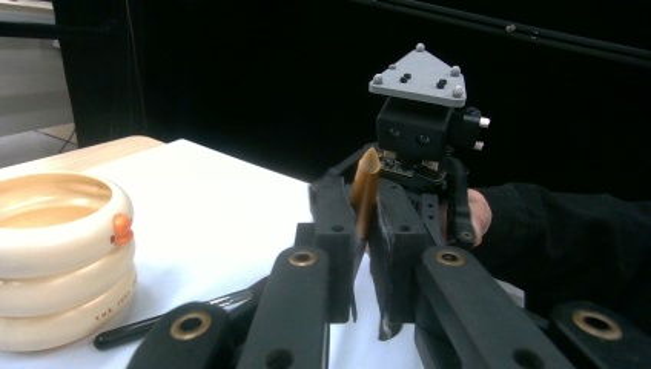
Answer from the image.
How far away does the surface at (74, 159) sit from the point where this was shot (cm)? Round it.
51 centimeters
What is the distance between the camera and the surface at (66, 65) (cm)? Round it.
115 centimeters
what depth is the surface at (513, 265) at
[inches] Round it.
13 inches
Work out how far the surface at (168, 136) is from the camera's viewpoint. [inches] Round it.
52 inches
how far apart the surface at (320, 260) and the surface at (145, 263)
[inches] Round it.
13 inches
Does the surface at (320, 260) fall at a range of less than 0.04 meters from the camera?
no
